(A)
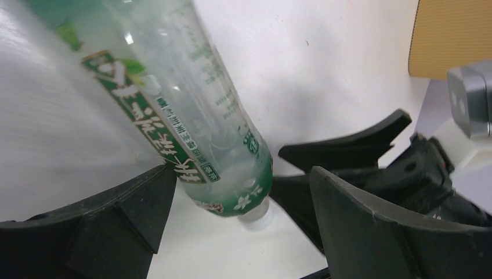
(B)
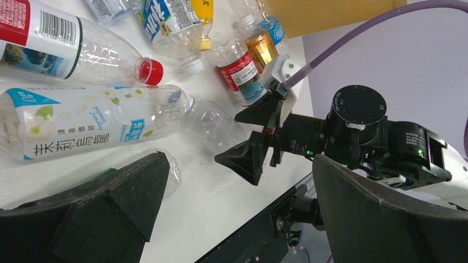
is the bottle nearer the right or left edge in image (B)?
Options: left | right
left
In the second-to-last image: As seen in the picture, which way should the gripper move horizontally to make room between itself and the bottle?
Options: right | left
right
